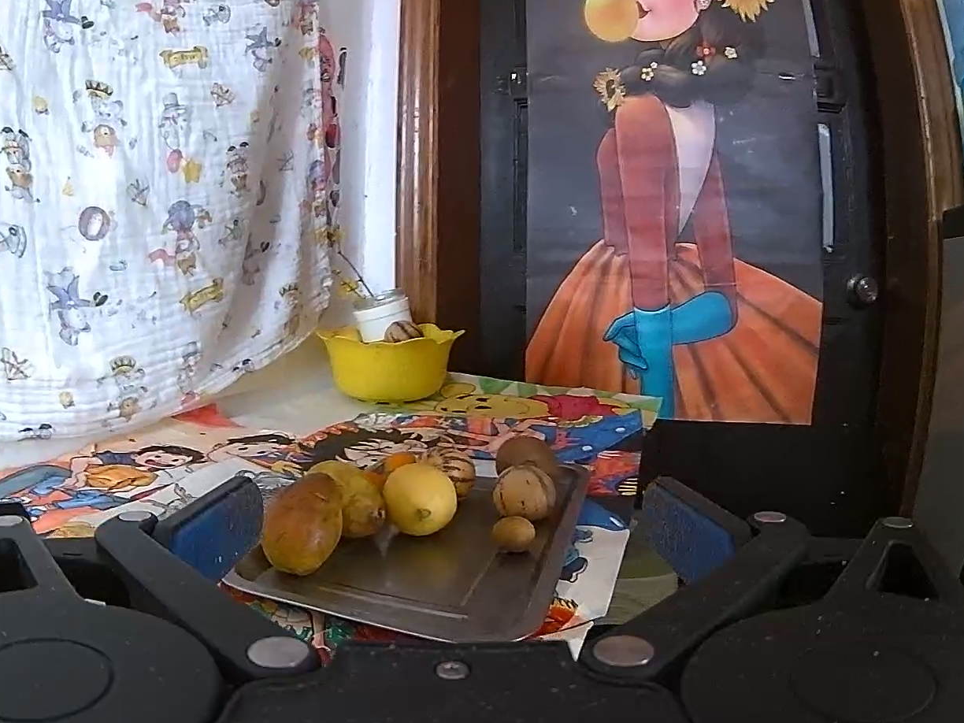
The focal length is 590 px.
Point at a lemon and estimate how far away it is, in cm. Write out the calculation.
Position in the image: (420, 499)
Edges: (382, 495), (457, 495)
Size in pixels = 457 − 382 = 75 px
Real size ≈ 5.4 cm
Distance = focal length × real size / size in pixels = 590 × 5.4 / 75 = 42.5 cm
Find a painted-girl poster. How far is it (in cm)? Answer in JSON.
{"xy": [666, 153], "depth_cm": 104.6}
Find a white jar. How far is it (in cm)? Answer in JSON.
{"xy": [381, 314], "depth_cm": 83.7}
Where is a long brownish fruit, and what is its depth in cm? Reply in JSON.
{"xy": [302, 523], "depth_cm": 35.1}
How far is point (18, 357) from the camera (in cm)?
43.1
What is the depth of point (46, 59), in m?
0.426
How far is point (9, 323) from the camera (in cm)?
42.2
